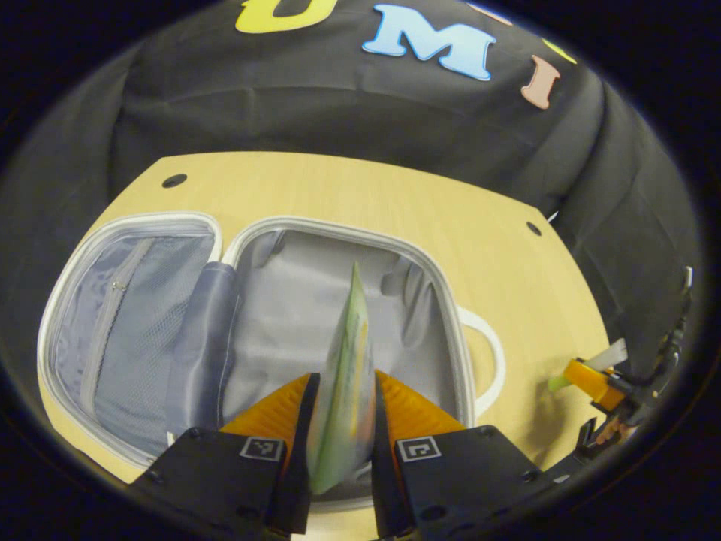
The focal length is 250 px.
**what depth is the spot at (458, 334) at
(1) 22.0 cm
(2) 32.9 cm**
1

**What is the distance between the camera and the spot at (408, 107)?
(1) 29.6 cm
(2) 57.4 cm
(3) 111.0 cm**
2

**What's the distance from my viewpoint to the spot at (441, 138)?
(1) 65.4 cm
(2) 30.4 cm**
1

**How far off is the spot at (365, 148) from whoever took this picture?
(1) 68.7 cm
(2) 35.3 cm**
1

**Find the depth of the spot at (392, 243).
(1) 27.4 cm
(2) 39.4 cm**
1

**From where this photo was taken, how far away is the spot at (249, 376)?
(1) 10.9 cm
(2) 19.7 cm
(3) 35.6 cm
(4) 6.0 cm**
2

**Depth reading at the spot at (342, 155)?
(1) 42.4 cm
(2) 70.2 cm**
2

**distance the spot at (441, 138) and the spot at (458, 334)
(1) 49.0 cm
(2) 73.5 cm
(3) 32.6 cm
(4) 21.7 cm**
2

